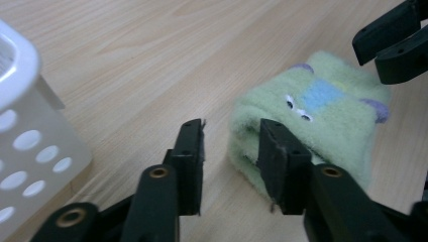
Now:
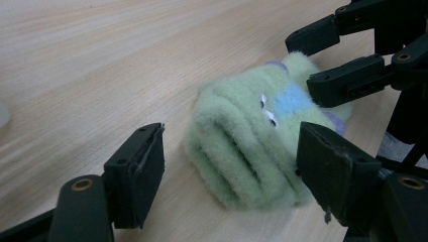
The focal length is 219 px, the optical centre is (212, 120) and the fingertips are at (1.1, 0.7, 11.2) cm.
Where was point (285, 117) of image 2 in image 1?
[318, 111]
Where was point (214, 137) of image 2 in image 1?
[250, 141]
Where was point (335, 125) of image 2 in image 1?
[375, 108]
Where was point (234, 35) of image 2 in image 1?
[255, 50]
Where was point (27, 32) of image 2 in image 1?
[92, 89]
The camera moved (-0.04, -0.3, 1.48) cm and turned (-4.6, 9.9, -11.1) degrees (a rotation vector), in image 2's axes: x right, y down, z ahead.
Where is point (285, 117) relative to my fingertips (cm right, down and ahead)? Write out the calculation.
Match in image 1: (318, 111)
Lens distortion: small, but the parallax is too slight for a reliable depth
Depth by eye ≈ 11.8 cm
Right of the camera = (x - centre x) * depth / focal length = (285 - 212) * 11.8 / 219 = 3.9 cm
Down from the camera = (y - centre y) * depth / focal length = (117 - 120) * 11.8 / 219 = -0.2 cm
From the fingertips = (right, down, depth) - fingertips = (3.9, -0.2, 11.8) - (1.1, 0.7, 11.2) = (2.8, -0.9, 0.6) cm
Between the fingers? maybe
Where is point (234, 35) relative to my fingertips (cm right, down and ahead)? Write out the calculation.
Match in image 1: (255, 50)
Lens distortion: small
Without the rotation = (255, 50) rotated by (4.6, -9.9, 11.1) degrees = (232, 38)
Shift in y = 38 - 35 = 3 px, too small to triangulate
Depth by eye ≈ 19.5 cm
Right of the camera = (x - centre x) * depth / focal length = (234 - 212) * 19.5 / 219 = 2.0 cm
Down from the camera = (y - centre y) * depth / focal length = (35 - 120) * 19.5 / 219 = -7.6 cm
From the fingertips = (right, down, depth) - fingertips = (2.0, -7.6, 19.5) - (1.1, 0.7, 11.2) = (0.9, -8.3, 8.3) cm
Between the fingers? no
